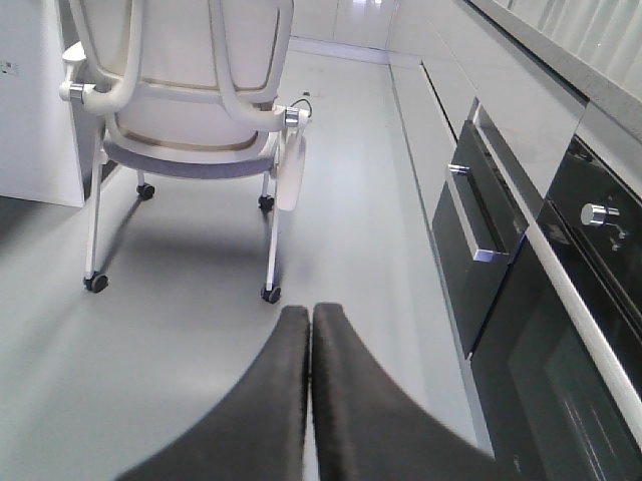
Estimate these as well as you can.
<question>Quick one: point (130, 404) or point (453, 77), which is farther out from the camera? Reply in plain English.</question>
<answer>Between point (453, 77) and point (130, 404), the more distant from the lens is point (453, 77).</answer>
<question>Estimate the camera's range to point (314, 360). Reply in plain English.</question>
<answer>Relative to the camera, point (314, 360) sits at a depth of 0.11 meters.</answer>
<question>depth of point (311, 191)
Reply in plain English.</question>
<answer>The distance from the camera to point (311, 191) is 2.01 meters.</answer>
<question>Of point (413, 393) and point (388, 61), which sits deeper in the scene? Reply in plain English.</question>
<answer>Checking point (413, 393) against point (388, 61), the farther from the camera turns out to be point (388, 61).</answer>
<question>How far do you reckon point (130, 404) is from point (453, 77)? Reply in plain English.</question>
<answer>The distance separating point (130, 404) and point (453, 77) is roughly 1.39 meters.</answer>
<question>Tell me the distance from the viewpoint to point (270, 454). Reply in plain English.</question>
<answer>From the look of it, point (270, 454) is 0.06 meters from the camera.</answer>
